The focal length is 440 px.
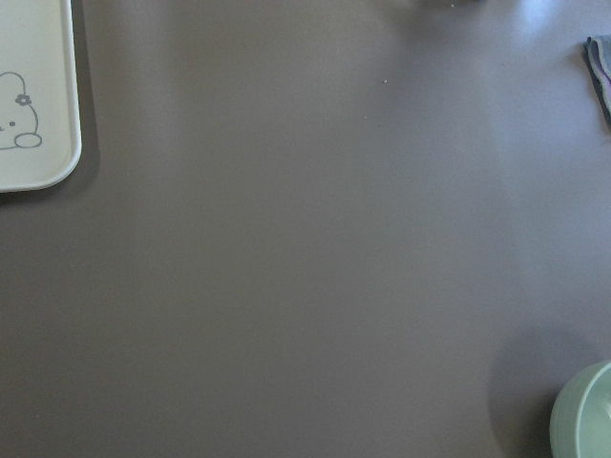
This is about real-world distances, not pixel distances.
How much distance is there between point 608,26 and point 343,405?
520mm

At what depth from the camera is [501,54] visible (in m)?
0.46

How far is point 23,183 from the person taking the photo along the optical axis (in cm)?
32.1

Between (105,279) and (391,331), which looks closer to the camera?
(105,279)

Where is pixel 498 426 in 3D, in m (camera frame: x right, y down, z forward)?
(0.161, 0.162, 0.369)

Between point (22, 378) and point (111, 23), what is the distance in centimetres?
28.1

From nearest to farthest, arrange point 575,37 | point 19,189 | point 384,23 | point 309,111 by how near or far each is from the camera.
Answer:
1. point 19,189
2. point 309,111
3. point 384,23
4. point 575,37

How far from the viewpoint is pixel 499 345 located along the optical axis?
386mm

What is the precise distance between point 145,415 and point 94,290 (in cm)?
9.5

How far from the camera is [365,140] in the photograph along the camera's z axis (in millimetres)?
399

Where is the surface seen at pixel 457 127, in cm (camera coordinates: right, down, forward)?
(14.6, -10.0, 42.7)

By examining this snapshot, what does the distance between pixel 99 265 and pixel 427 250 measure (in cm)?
26.5

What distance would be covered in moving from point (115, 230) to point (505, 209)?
1.122 feet

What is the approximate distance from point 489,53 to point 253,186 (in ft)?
0.95

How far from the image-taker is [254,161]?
0.37 metres

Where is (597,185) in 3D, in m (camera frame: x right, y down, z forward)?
(0.298, -0.047, 0.453)

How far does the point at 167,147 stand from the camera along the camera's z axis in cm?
35.4

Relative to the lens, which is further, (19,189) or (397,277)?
(397,277)

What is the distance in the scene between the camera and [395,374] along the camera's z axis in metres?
0.36

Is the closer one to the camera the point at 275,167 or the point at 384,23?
the point at 275,167

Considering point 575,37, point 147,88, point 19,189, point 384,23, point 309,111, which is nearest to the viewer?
point 19,189

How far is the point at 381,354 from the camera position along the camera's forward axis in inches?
14.12

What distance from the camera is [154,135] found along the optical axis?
1.161 ft
